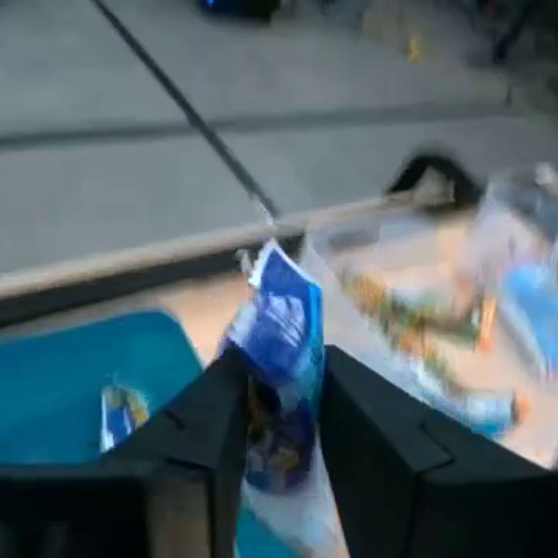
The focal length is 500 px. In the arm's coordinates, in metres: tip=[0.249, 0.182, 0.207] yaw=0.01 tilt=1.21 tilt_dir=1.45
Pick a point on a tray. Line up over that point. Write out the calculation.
Tray: pixel (34, 386)
Going straight down, the gripper lands at: (285, 371)
Offset right in the image ~ -0.074 m
Offset up in the image ~ 0.108 m, ignoring height (the point only appears below the landing spot because of the viewpoint)
Image right, in the arm's axes = (cos(yaw), sin(yaw)) = (cos(0.01), sin(0.01)) = (1.000, 0.010)
Image up, in the arm's axes = (-sin(yaw), cos(yaw)) = (-0.010, 1.000)
Move = offset right * image right + offset up * image up = -0.074 * (1.000, 0.010) + 0.108 * (-0.010, 1.000) = (-0.075, 0.107) m
New position = tip + move = (0.249, 0.182) + (-0.075, 0.107) = (0.174, 0.289) m
Length of the move = sqrt((-0.075)**2 + 0.107**2) = 0.131 m
Lined up before the move (within 0.02 m)? 0.131 >= 0.02, so no
